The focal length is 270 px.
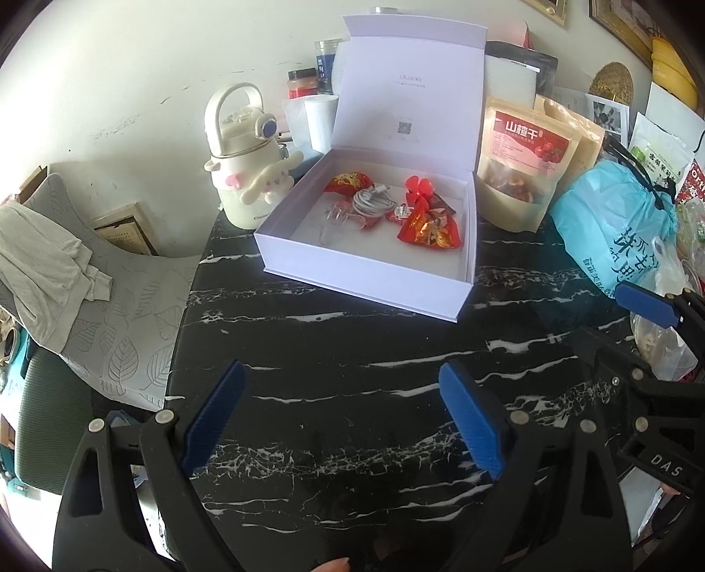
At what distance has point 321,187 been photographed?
391 millimetres

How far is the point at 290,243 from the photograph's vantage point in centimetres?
26.1

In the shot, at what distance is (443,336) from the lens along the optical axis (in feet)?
0.825

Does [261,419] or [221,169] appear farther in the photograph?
[221,169]

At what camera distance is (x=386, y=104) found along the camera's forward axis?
0.347 m

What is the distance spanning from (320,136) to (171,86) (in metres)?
0.436

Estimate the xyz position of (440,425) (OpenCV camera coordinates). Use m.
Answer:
(0.084, 0.123, 0.198)

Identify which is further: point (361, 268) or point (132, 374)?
point (132, 374)

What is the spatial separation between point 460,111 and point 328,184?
24.0 centimetres

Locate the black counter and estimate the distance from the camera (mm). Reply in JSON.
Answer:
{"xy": [352, 352], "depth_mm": 249}

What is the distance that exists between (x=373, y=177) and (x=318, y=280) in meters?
0.219

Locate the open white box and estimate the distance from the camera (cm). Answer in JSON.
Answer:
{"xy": [375, 281], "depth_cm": 26.0}

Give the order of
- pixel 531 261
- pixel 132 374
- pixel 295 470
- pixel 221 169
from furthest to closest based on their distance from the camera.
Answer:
pixel 132 374, pixel 531 261, pixel 221 169, pixel 295 470

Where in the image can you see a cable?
[372,200]

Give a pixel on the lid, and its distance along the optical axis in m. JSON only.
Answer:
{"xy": [409, 97], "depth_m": 0.333}

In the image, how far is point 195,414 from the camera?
0.070 m

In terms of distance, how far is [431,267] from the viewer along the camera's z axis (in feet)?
0.996

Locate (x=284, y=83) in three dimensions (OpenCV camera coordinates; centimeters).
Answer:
(-13.3, -45.0, 47.9)

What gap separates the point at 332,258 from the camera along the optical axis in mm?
256

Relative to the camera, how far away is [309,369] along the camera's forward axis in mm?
240

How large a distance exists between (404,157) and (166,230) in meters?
0.790
